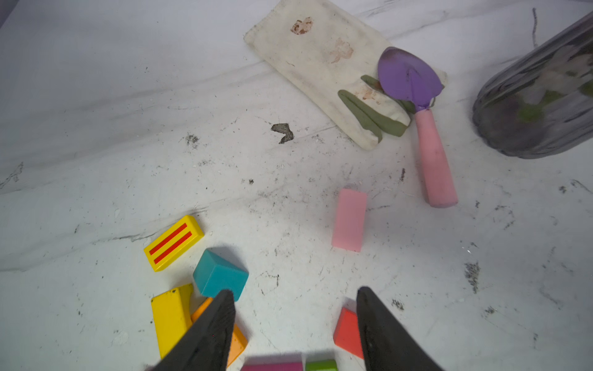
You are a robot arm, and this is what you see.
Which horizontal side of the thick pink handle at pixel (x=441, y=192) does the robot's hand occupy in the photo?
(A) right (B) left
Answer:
B
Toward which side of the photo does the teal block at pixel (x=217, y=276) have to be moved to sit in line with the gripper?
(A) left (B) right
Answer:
B
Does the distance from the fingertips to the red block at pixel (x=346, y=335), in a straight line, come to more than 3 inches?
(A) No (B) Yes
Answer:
B
